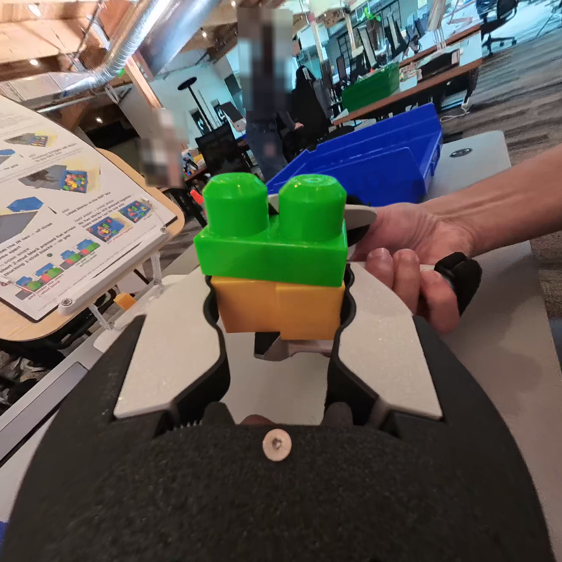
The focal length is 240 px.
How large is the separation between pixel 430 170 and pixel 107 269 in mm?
543

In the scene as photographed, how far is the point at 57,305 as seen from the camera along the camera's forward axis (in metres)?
0.351

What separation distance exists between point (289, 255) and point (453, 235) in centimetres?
17.5

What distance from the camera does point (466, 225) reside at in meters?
0.206

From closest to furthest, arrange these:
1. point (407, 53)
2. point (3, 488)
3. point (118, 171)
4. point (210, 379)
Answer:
point (210, 379), point (3, 488), point (118, 171), point (407, 53)

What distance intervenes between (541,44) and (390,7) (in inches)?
118.46

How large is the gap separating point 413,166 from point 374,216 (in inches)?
10.21

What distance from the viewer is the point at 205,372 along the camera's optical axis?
68mm

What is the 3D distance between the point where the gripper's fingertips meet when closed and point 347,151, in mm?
526

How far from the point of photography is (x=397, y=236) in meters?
0.194

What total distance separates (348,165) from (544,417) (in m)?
0.351

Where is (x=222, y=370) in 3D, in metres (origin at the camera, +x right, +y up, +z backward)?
(-0.018, -0.027, -0.071)

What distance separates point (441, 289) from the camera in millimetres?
149

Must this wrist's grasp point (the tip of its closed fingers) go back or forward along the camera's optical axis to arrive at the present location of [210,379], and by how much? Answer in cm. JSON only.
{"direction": "back", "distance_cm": 7.5}

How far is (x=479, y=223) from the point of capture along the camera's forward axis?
206 millimetres

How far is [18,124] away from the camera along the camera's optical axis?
43.5 centimetres

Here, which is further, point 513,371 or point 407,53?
point 407,53

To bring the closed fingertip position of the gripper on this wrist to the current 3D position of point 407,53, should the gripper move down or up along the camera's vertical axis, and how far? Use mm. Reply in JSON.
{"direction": "up", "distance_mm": 1970}

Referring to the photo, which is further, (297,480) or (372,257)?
(372,257)

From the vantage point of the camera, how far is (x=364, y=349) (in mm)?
75

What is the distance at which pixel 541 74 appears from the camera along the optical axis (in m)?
2.497

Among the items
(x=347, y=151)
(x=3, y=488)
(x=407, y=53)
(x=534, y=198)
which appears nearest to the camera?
(x=534, y=198)

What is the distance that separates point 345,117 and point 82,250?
164.7 centimetres

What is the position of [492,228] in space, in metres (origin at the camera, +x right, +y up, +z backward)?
(0.183, 0.046, -0.204)

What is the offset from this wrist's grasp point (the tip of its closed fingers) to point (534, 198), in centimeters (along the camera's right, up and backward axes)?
(21.7, 6.1, -5.8)

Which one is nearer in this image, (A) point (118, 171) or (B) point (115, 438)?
(B) point (115, 438)

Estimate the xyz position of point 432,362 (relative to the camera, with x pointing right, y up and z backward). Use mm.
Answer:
(46, -25, -71)
